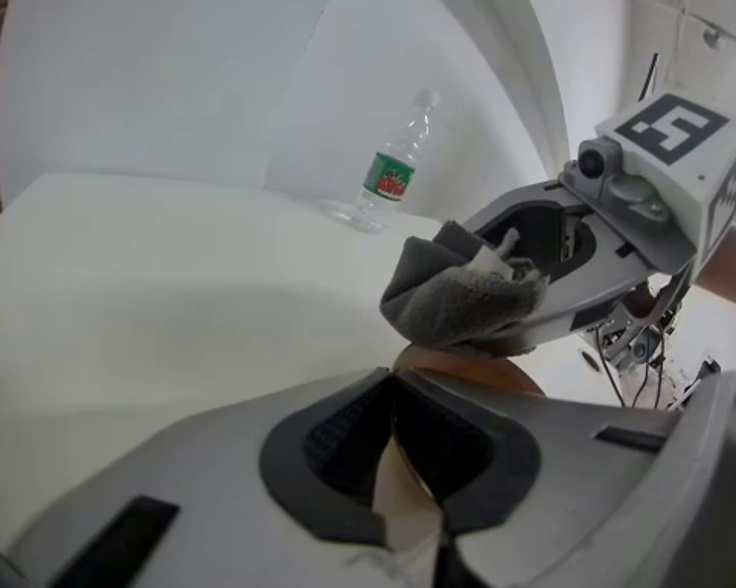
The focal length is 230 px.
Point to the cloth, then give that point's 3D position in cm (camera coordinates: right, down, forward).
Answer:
(459, 305), at (3.6, 0.5, 8.8)

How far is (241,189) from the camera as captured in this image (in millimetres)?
281

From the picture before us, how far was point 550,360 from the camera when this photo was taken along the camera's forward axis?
28.6 cm

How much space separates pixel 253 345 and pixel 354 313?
0.091 meters

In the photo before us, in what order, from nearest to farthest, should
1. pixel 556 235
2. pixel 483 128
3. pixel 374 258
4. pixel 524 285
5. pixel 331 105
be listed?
pixel 524 285 < pixel 556 235 < pixel 374 258 < pixel 331 105 < pixel 483 128

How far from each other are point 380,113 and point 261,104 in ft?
1.229

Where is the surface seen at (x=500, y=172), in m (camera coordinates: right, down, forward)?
(0.714, -0.631, 1.012)

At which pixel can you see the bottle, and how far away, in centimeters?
(393, 171), 28.3 centimeters

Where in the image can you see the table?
(108,297)

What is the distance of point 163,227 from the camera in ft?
0.557

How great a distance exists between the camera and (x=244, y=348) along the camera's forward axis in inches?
5.47

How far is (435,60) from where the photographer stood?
41.3 cm

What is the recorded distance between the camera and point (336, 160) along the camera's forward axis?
51.4 centimetres

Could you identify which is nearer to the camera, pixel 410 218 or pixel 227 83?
pixel 227 83

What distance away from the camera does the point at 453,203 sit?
0.968 metres

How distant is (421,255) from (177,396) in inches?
5.93

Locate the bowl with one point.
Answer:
(482,370)

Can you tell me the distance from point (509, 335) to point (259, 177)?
14.05 inches

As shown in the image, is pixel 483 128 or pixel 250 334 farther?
pixel 483 128

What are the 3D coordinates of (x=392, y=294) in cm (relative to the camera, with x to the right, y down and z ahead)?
(1.3, 0.1, 12.3)

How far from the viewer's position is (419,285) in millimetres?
117
